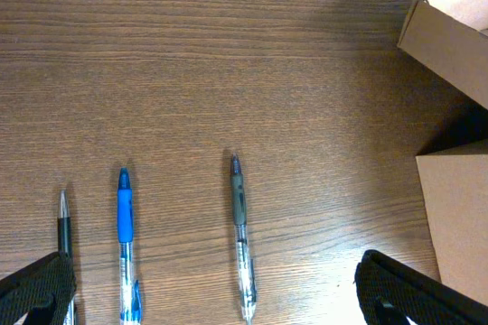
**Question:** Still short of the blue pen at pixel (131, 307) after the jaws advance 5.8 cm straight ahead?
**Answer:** Yes

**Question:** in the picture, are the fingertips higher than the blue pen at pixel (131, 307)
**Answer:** Yes

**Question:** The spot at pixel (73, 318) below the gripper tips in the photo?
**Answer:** Yes

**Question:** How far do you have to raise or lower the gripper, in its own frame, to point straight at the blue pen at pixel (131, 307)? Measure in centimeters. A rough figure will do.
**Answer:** 13 cm down

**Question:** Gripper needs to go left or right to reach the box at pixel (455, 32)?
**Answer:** Right

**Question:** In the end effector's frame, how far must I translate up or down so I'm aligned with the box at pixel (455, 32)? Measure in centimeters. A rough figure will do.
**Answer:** 6 cm up

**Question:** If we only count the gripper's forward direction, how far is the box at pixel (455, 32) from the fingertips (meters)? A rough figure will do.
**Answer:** 0.15 m

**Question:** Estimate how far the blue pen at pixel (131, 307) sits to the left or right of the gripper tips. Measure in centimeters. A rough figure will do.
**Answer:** 7 cm left

